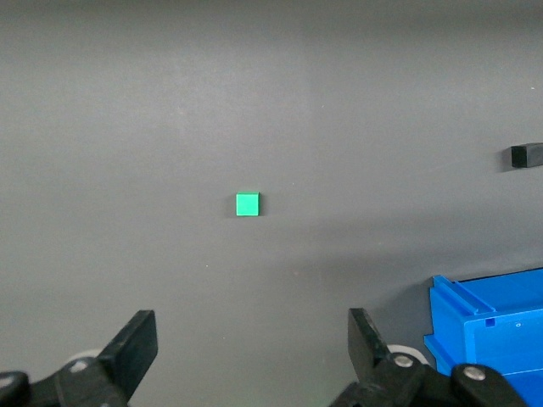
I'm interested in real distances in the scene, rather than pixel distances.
The distance from the spot at pixel (442, 115) to the spot at pixel (43, 163) is 26.5 inches.
Seen from the camera, the spot at pixel (433, 120) lies at a depth of 21.3 inches.
The spot at pixel (433, 120) lies at a distance from the spot at pixel (231, 334) of about 20.3 inches.
The distance from the camera to the spot at pixel (442, 115) is 21.2 inches.
The distance from the camera to the spot at pixel (43, 163) is 21.7 inches.
The distance between the camera and the spot at pixel (314, 152) comes out to 21.6 inches.
The depth of the spot at pixel (401, 177) is 21.9 inches.
The distance between the camera and the spot at pixel (29, 256) comes out to 22.9 inches.
